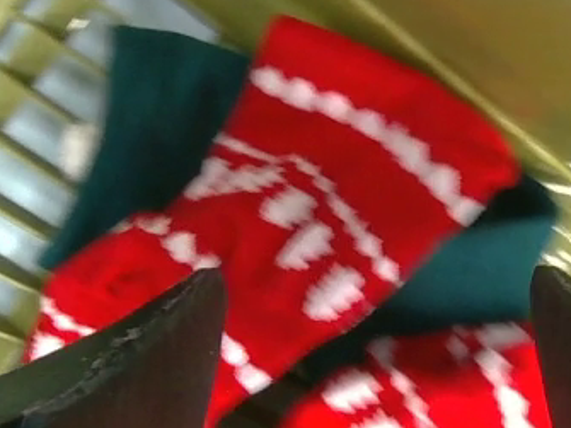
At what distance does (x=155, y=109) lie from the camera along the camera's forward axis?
191 millimetres

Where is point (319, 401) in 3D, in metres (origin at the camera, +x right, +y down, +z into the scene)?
(0.009, 0.052, 0.186)

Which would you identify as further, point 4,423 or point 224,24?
point 224,24

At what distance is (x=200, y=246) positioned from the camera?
0.560ft

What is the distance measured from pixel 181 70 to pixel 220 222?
0.156 ft

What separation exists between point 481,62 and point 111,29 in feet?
0.33

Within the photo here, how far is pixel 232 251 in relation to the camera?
169mm

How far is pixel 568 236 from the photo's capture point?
0.747 feet

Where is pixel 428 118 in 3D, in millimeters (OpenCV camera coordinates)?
(37, -25, 171)

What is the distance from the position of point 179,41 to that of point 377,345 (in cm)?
10.5

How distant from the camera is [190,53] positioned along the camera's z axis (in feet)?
0.63

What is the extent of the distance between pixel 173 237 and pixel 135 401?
7.5 cm

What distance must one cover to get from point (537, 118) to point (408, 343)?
0.247ft

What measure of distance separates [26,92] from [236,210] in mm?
77

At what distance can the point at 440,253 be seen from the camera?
0.19 meters

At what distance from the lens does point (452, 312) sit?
7.55 inches

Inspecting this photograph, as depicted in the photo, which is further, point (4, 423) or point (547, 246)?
point (547, 246)

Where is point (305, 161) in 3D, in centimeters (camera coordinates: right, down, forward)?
(0.5, -1.4, 17.6)

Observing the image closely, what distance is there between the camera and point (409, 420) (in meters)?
0.18

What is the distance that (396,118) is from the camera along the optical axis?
0.564 feet
